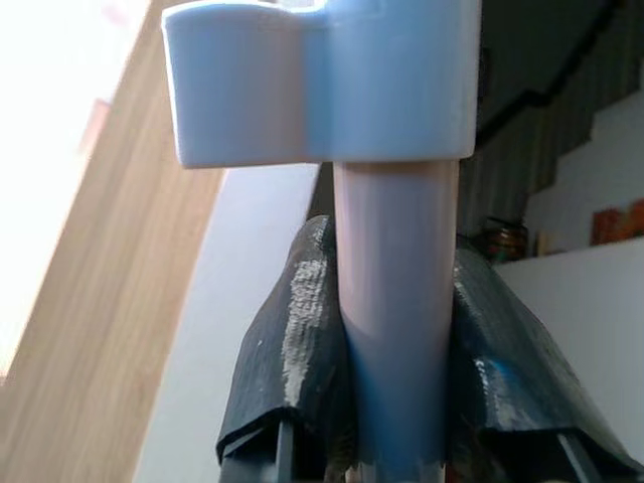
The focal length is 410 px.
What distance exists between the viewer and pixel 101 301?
100.4 centimetres

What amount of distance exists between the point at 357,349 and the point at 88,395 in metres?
1.14

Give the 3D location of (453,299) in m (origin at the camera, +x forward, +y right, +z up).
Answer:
(0.064, 0.021, -0.010)

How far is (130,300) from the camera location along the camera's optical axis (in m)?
1.00

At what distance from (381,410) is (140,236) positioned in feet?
3.05

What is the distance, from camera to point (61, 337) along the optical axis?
99.5 cm

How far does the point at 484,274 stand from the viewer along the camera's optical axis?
0.07 meters

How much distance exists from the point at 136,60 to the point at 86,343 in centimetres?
68.4

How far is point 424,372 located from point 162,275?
930mm

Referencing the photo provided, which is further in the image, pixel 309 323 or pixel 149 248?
pixel 149 248

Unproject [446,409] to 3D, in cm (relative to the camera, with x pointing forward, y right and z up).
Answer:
(6.4, 2.0, -2.8)

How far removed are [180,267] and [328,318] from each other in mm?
900

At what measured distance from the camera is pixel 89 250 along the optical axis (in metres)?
0.90

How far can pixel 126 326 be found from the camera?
1012 millimetres

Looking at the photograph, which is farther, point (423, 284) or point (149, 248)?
point (149, 248)

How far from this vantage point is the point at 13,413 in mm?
958

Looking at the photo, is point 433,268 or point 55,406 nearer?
point 433,268

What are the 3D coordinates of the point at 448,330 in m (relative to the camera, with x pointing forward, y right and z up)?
(0.062, 0.019, -0.015)

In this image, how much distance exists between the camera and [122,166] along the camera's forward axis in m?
0.88

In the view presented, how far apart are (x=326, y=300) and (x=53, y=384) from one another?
3.852 feet

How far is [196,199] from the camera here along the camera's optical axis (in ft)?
2.91
